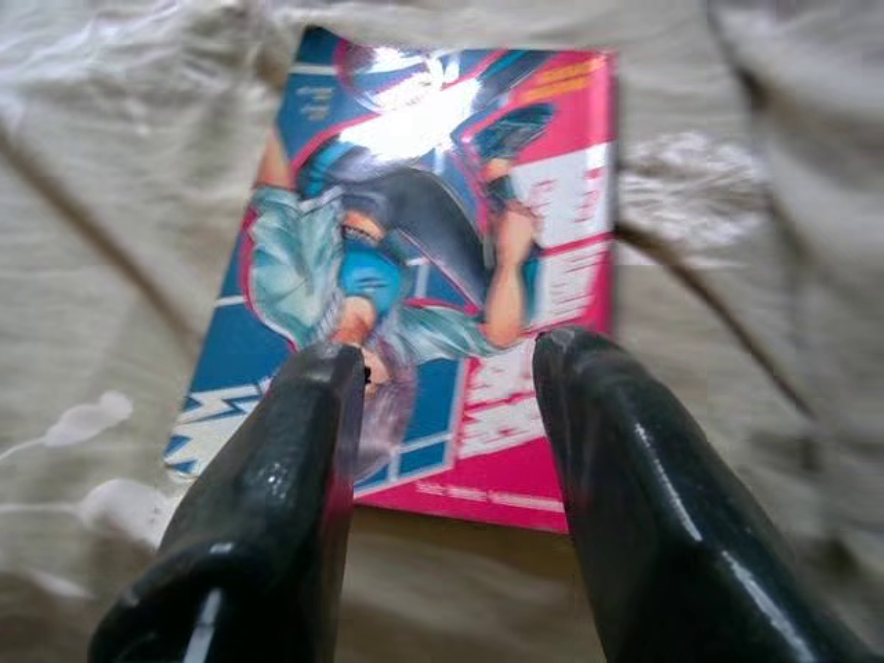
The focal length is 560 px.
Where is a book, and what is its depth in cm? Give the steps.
Position in the image: (428, 220)
Edges: (237, 240), (609, 296)
Size in the image = √((609 - 237)² + (296 - 240)²) = 376 px
Real size ≈ 14.9 cm
Depth = focal length × real size / size in the image = 560 × 14.9 / 376 = 22.2 cm
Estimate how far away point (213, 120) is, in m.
0.264
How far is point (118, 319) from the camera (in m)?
0.229
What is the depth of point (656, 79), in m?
0.239
